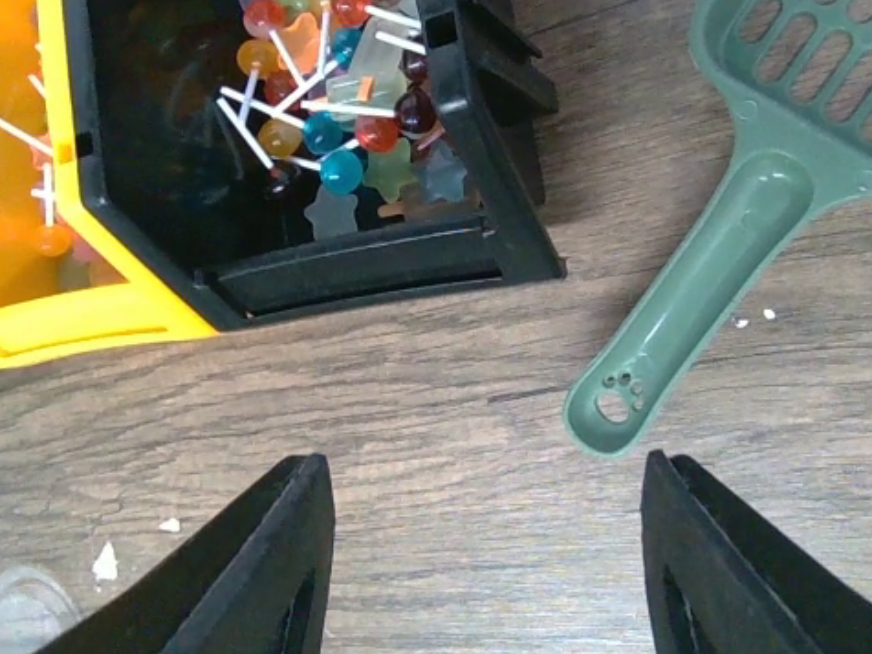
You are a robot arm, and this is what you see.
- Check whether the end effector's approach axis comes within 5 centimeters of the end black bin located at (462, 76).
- yep
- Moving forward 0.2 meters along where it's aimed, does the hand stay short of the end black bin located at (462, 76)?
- nope
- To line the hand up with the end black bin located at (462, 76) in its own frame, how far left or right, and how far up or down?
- 0.5 centimeters to the left / 3.8 centimeters up
